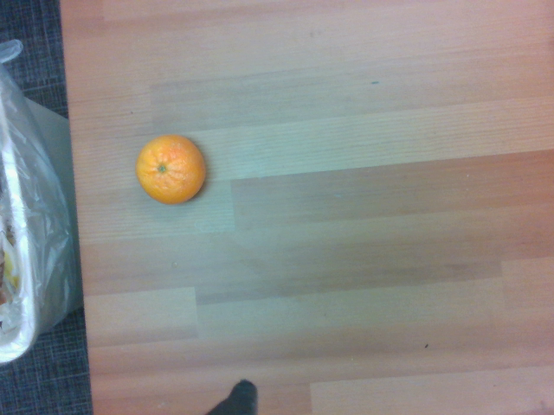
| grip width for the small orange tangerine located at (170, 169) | 55 millimeters |
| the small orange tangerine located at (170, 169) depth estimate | 408 millimeters |
